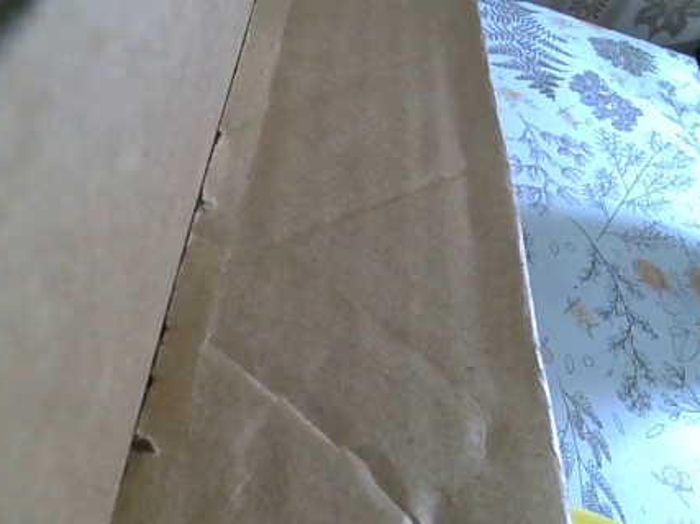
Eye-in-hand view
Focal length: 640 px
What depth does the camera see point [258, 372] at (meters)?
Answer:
0.074
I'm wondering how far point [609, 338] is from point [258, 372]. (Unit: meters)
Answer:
0.293
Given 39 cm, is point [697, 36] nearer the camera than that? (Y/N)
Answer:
N
